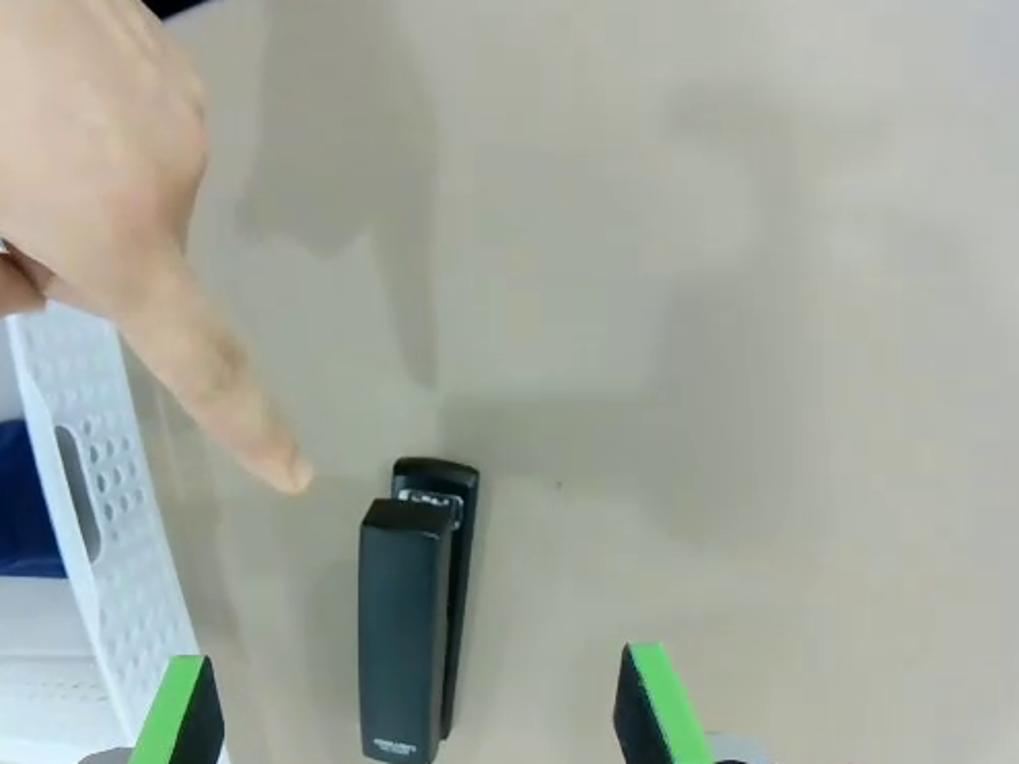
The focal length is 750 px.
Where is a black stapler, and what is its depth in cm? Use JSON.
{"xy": [414, 559], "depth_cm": 23.7}
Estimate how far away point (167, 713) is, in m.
0.115
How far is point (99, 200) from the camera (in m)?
0.134
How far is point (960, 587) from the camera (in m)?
0.236
